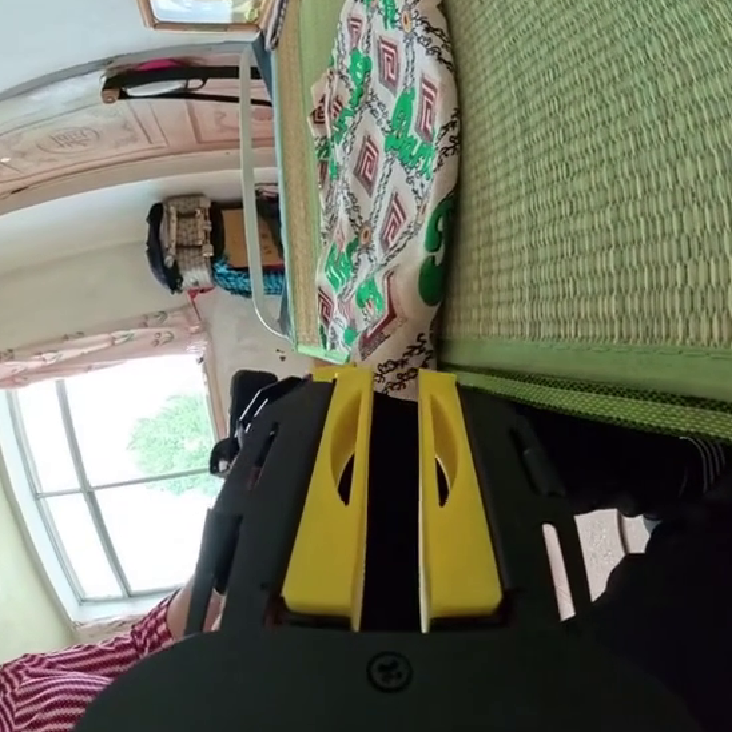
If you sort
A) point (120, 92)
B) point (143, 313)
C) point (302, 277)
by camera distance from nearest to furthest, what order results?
point (302, 277) < point (120, 92) < point (143, 313)

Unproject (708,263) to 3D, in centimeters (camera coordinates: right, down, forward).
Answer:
(10.3, -3.3, 8.3)

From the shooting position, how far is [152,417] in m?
3.403

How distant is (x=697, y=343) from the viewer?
8.9 centimetres

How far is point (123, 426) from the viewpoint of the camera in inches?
131.82

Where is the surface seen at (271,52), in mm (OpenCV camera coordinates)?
(-318, -997, 957)

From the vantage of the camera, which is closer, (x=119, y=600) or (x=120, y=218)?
(x=120, y=218)

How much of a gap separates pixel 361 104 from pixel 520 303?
31.6 centimetres

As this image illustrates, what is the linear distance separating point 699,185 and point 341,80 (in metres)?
0.436

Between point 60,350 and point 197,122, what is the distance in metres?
2.486

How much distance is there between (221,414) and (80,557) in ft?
9.054

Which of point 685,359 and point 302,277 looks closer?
point 685,359

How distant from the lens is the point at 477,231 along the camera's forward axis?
0.211m

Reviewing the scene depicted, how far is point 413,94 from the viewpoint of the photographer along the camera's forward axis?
259 mm

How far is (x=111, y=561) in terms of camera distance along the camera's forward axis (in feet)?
11.610

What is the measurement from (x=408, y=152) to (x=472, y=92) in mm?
94

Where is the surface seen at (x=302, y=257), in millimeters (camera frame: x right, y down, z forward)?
(-144, -244, 828)

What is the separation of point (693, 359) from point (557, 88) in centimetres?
13.0

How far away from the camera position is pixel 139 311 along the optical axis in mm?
3061

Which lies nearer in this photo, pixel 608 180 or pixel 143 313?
pixel 608 180

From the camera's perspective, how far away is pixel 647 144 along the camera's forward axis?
0.314 ft

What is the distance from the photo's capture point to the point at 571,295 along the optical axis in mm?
143

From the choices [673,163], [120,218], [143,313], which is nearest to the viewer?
[673,163]
